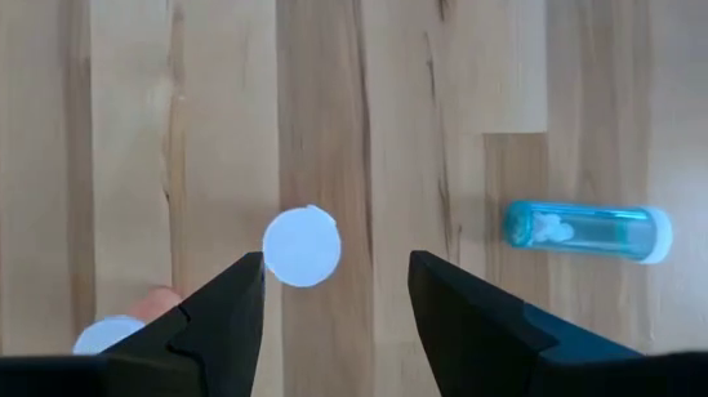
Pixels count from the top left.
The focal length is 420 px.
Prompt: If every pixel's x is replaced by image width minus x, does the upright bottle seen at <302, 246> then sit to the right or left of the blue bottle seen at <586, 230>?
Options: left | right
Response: right

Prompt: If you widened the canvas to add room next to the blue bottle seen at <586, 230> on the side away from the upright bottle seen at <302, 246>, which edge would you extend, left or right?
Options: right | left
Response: right

